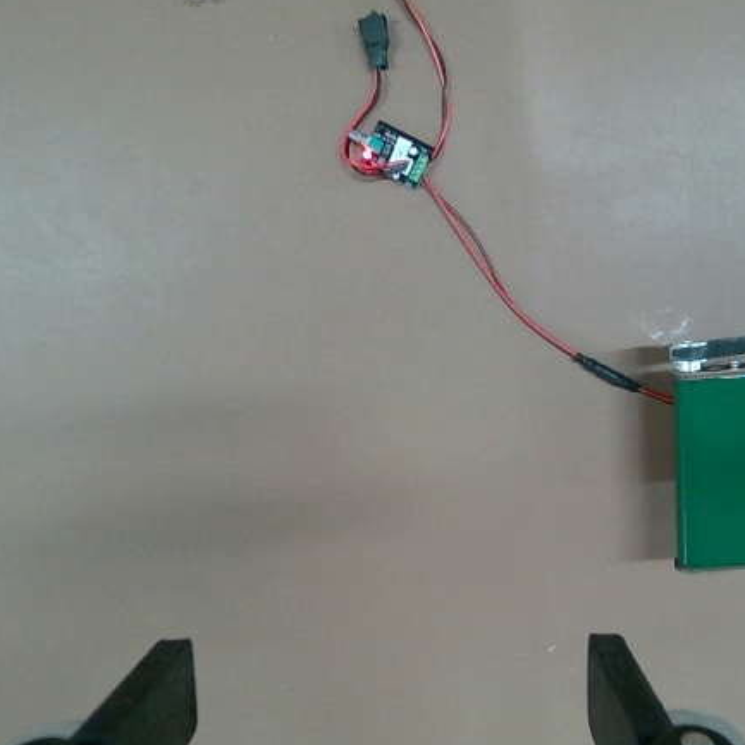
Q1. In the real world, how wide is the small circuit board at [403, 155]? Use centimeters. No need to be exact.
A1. 3

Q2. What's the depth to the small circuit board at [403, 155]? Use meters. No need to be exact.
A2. 0.52

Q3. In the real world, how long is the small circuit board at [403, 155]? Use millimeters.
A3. 53

